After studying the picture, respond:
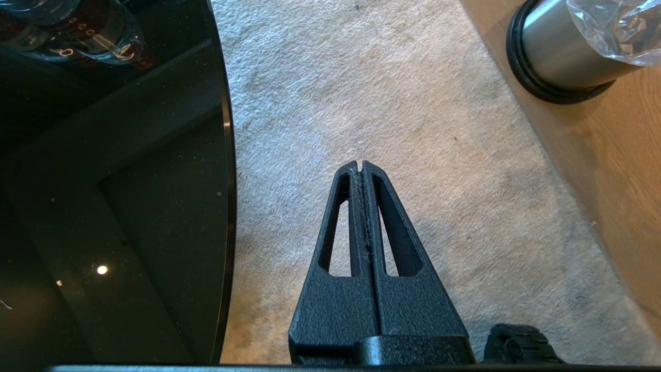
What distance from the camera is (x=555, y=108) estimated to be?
0.651 meters

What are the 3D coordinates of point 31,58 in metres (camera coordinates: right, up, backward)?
(-0.190, 0.086, -0.211)

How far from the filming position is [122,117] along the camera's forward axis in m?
0.212

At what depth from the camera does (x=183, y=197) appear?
0.207 m

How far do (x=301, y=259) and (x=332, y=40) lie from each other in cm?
42.3

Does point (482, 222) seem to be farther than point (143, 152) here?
Yes

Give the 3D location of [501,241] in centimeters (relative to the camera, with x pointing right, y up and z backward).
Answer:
(32.5, -9.2, -64.1)

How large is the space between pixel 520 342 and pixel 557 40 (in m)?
0.502

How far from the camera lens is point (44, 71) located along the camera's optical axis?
21.2cm

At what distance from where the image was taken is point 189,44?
19.8 cm

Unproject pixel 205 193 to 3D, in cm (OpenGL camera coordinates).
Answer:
(-7.7, 0.0, -20.6)

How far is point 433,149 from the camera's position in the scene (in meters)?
0.643

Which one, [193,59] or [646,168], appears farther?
[646,168]

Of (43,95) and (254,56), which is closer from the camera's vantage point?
(43,95)

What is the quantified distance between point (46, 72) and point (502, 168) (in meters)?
0.670

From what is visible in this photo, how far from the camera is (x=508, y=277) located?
639mm

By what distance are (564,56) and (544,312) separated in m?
0.465

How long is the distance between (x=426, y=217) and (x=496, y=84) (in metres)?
0.292

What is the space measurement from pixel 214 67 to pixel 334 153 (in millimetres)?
452

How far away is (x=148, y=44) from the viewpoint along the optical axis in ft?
0.689

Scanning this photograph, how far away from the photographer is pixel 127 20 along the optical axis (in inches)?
8.32
